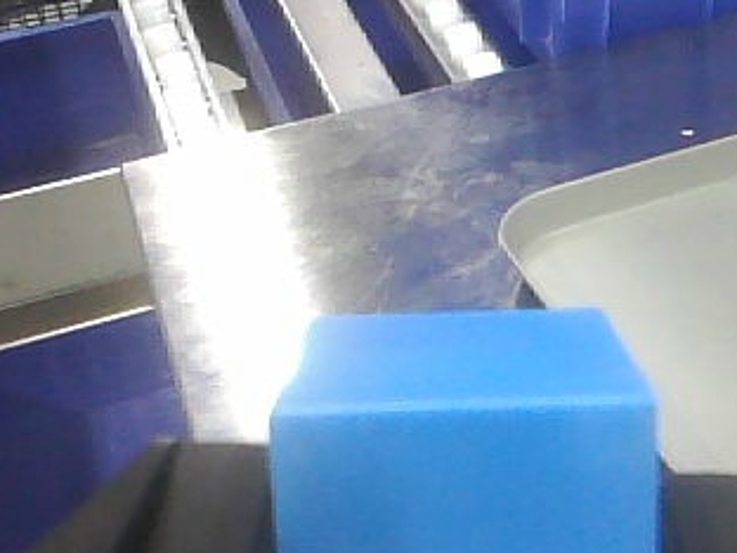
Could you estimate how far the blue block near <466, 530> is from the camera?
10.5 centimetres
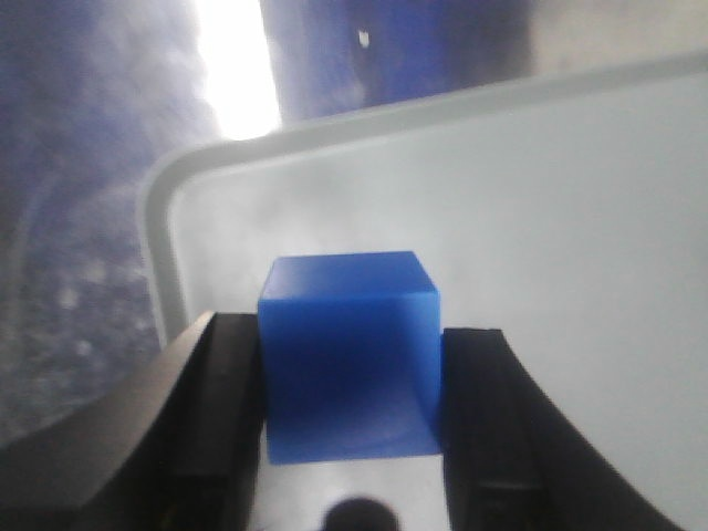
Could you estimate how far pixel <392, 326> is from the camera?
10.1 centimetres
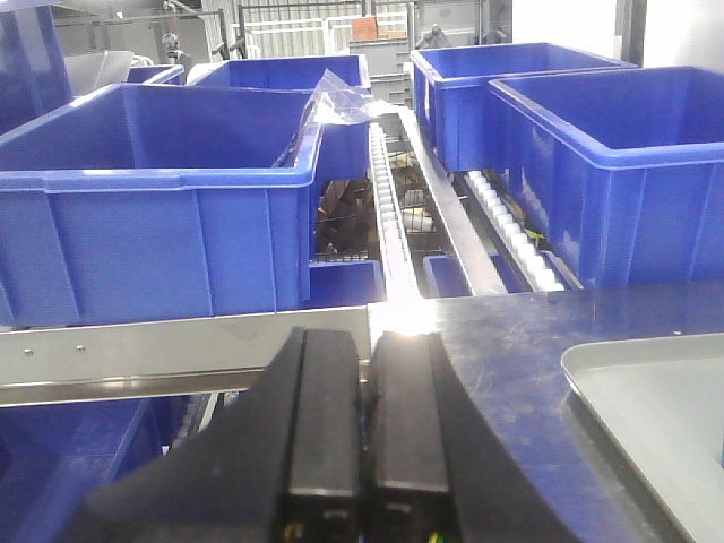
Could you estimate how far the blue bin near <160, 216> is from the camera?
52.8 centimetres
